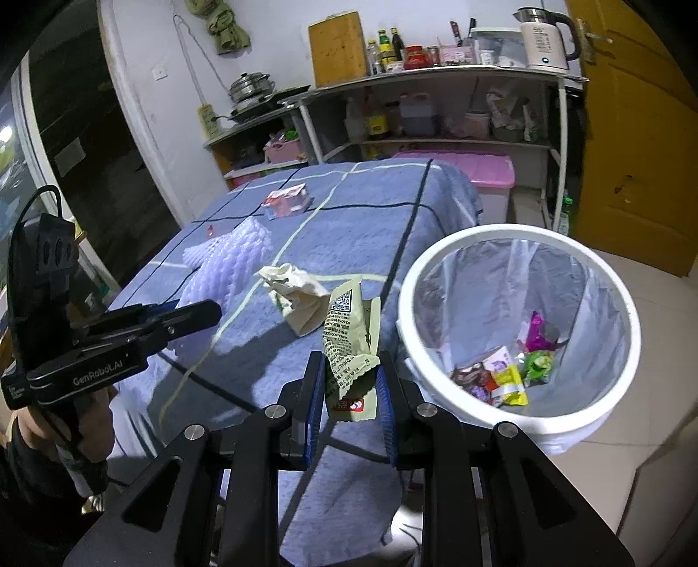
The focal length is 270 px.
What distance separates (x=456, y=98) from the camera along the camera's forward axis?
94.4 cm

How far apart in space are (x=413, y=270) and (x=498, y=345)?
0.18 meters

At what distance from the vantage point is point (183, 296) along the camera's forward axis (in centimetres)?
17.4

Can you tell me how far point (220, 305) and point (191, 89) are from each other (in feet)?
5.47

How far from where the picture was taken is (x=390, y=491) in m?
0.21

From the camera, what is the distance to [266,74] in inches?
46.11

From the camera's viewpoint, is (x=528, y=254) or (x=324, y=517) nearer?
(x=324, y=517)

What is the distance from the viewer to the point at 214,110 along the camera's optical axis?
3.922 feet

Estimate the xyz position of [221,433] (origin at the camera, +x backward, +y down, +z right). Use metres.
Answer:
(-0.071, 0.044, -0.040)

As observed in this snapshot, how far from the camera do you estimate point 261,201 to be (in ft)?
1.76

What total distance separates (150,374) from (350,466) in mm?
249

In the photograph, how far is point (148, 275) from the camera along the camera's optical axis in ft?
1.48

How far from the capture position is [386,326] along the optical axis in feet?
0.75

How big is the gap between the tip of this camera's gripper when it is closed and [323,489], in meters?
0.10

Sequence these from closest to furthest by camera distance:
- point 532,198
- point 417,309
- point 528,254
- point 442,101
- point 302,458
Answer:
point 302,458 → point 417,309 → point 528,254 → point 442,101 → point 532,198

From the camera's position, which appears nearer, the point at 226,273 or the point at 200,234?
the point at 226,273

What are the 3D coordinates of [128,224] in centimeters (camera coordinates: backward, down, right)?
(-229.2, -80.3, -254.6)

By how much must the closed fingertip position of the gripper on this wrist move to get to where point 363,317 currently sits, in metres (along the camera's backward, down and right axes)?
(-0.007, -0.024, 0.007)

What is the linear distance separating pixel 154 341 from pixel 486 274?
339mm

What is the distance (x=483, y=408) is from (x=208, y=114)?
1761 mm

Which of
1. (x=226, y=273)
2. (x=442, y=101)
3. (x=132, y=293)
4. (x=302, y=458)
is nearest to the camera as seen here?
(x=302, y=458)

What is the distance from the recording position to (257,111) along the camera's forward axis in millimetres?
1019

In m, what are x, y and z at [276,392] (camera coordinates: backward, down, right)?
(-0.197, 0.078, -0.056)

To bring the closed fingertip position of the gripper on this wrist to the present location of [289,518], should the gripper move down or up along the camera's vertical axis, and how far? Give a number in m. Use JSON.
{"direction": "down", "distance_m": 0.114}

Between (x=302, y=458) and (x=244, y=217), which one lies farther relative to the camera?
(x=244, y=217)

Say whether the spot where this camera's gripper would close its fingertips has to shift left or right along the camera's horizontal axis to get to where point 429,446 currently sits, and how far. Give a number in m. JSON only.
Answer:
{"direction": "right", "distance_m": 0.022}

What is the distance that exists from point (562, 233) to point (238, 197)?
113.6cm
